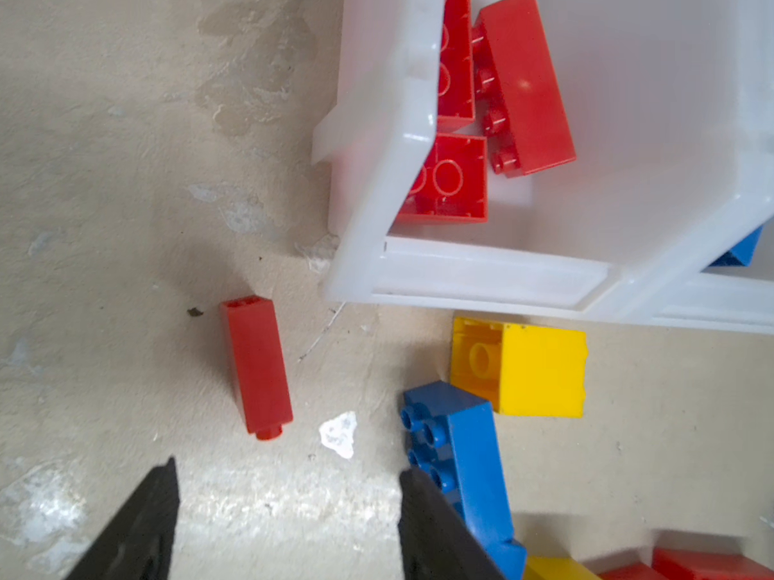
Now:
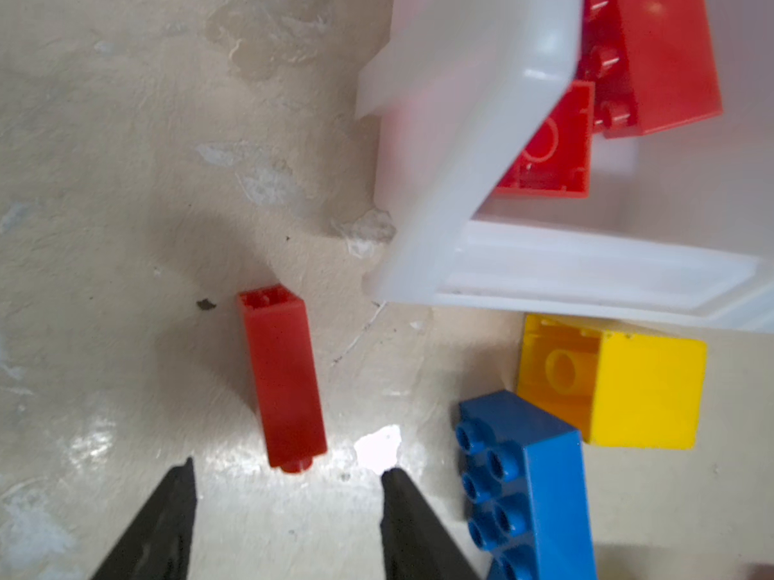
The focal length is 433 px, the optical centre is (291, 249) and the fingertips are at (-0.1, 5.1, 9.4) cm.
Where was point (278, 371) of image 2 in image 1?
[253, 360]
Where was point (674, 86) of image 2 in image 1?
[542, 139]
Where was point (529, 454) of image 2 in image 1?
[452, 421]
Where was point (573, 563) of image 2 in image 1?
[493, 516]
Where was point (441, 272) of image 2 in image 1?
[372, 277]
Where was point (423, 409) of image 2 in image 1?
[374, 397]
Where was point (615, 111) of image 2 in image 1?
[505, 157]
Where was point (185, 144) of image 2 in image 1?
[178, 184]
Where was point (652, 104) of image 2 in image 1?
[528, 152]
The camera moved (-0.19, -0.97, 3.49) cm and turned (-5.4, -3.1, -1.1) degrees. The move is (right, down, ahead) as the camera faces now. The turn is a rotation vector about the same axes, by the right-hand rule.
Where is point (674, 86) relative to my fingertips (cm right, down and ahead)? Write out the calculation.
Match in image 1: (542, 139)
Lens distortion: small
With the camera's turn undone = (542, 139) rotated by (5.4, 3.1, 1.1) degrees = (585, 95)
Parallax in x = 585 - 674 = -89 px
Pixels from centre = 585 - 291 = 294 px
Depth = (focal length * move right - pixels from centre * move ahead) / parallax = (433 * (-0.19) - 294 * 3.49) / (-89) = (-82.27 - 1026.06) / (-89) = -1108.33 / (-89) = 12.5 cm
Right of the camera: about 11.1 cm
Down from the camera: about -4.4 cm
From the fingertips = (right, down, depth) - fingertips = (11.1, -4.4, 12.5) - (-0.1, 5.1, 9.4) = (11.2, -9.5, 3.1) cm
Between the fingers? no
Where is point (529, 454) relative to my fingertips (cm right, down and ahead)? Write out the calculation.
Match in image 1: (452, 421)
Lens distortion: small
With the camera's turn undone = (452, 421) rotated by (5.4, 3.1, 1.1) degrees = (471, 382)
Parallax in y = 382 - 454 = -72 px
Pixels from centre = 382 - 249 = 133 px
Depth = (focal length * move down - pixels from centre * move ahead) / parallax = (433 * (-0.97) - 133 * 3.49) / (-72) = (-420.01 - 464.17) / (-72) = -884.18 / (-72) = 12.3 cm
Right of the camera: about 6.8 cm
Down from the camera: about 5.5 cm
From the fingertips = (right, down, depth) - fingertips = (6.8, 5.5, 12.3) - (-0.1, 5.1, 9.4) = (6.9, 0.4, 2.9) cm
Between the fingers? no
